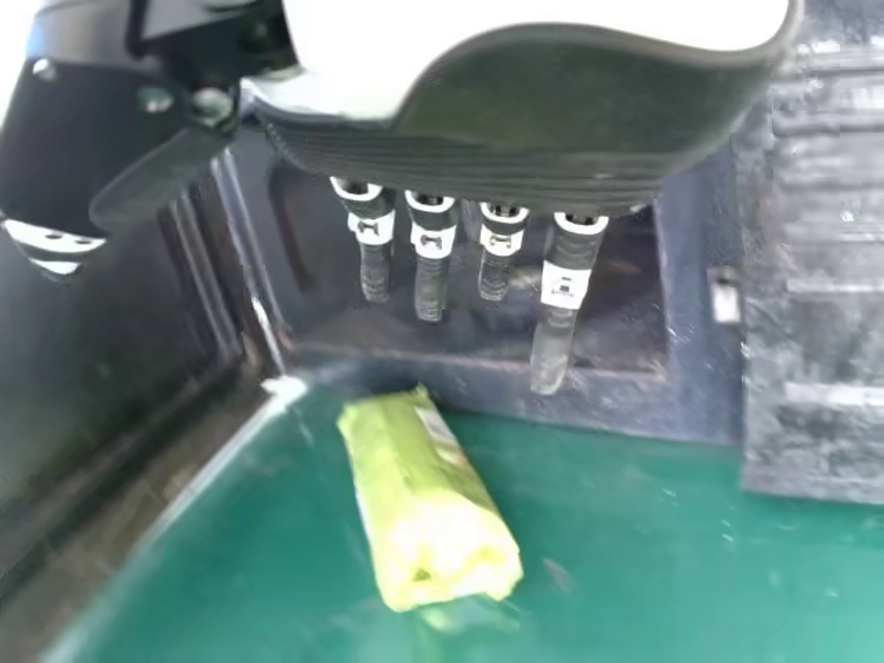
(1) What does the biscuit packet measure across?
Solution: approx. 2.1 inches
